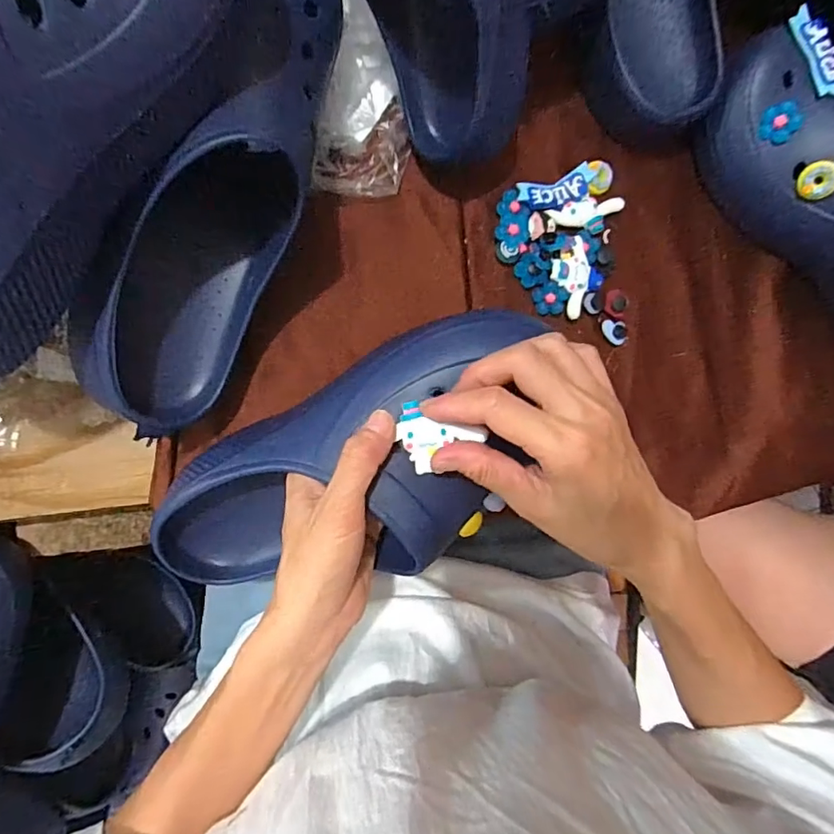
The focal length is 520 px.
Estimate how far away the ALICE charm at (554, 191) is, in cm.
38.4
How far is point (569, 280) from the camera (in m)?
0.380
